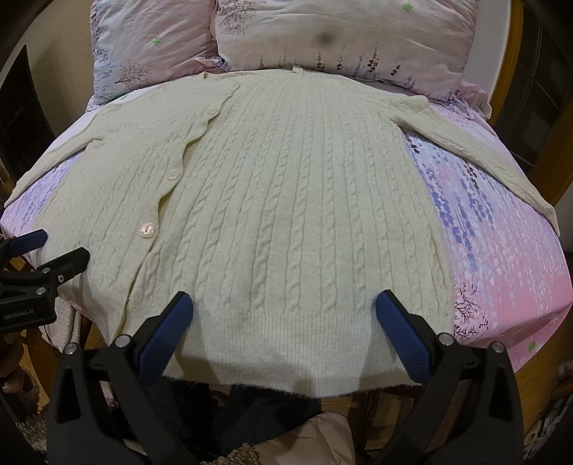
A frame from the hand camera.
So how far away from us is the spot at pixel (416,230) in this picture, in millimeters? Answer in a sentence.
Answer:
The distance from the camera to the spot at pixel (416,230) is 131 mm.
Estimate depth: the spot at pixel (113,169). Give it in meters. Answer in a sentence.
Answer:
The spot at pixel (113,169) has a depth from the camera of 0.170 m.
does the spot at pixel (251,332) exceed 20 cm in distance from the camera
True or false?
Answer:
False.
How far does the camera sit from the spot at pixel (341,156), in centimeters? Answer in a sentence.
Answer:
The camera is separated from the spot at pixel (341,156) by 17.3 cm.
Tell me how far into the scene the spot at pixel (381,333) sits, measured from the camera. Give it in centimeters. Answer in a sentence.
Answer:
Seen from the camera, the spot at pixel (381,333) lies at a depth of 9.7 cm.
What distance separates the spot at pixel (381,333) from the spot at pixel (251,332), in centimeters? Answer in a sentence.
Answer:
distance from the spot at pixel (381,333) to the spot at pixel (251,332) is roughly 6.6 cm
